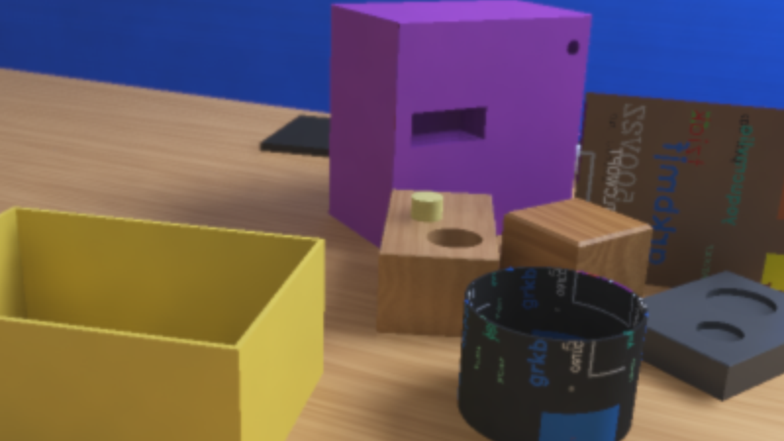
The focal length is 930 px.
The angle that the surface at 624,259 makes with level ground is 90 deg.
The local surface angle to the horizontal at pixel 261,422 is 90 deg.
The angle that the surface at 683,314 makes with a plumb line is 90 deg.
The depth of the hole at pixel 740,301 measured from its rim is 3 mm.
